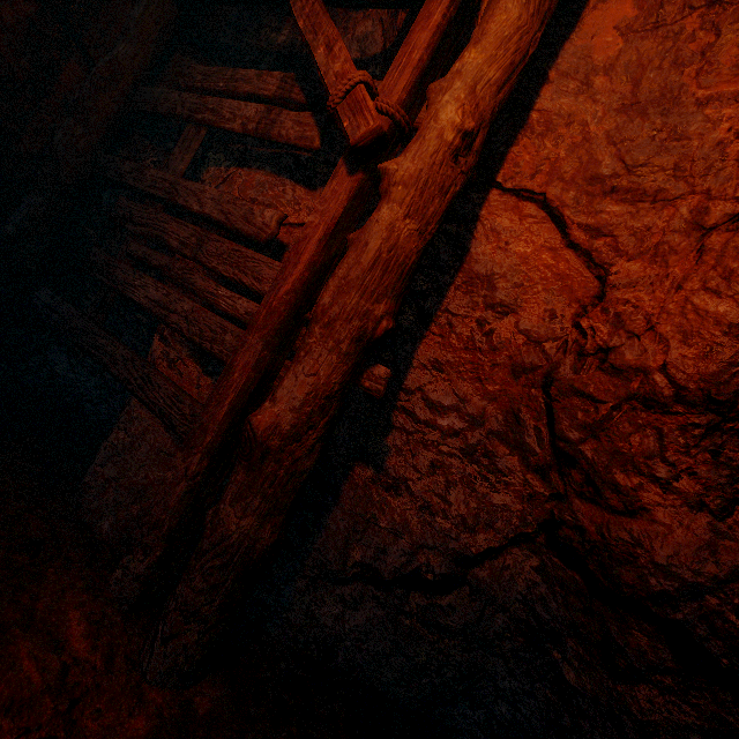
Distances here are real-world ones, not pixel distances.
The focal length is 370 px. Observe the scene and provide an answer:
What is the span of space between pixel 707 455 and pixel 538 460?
716 millimetres

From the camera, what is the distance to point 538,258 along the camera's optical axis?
2.13 meters

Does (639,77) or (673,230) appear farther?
(639,77)

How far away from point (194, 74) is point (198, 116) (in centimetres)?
49

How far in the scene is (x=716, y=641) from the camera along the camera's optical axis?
5.34 feet

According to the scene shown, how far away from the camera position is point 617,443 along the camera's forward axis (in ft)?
5.84

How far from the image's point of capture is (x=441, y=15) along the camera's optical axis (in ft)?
6.40

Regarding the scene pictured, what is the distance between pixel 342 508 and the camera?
96.3 inches

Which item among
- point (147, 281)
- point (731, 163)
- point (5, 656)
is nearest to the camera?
point (5, 656)

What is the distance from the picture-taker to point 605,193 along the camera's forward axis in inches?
80.5

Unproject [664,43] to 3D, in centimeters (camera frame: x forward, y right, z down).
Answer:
(202, 161, -178)

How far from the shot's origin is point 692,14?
1.93m

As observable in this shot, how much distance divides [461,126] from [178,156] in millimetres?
2548

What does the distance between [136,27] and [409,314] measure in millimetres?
3638

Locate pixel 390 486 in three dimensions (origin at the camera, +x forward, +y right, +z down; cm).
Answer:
(243, 14, 77)

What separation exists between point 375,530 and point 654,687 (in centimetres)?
151

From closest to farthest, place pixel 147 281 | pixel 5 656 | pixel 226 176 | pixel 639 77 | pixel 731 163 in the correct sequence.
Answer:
1. pixel 5 656
2. pixel 731 163
3. pixel 639 77
4. pixel 147 281
5. pixel 226 176

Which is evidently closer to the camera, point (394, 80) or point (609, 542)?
point (609, 542)

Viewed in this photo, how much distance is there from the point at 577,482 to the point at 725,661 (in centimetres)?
88

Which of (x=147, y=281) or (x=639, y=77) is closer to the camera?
(x=639, y=77)

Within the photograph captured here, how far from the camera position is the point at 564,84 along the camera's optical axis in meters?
2.22

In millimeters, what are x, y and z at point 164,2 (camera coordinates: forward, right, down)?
(3338, -1851, -3312)

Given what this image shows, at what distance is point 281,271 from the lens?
2.00 meters
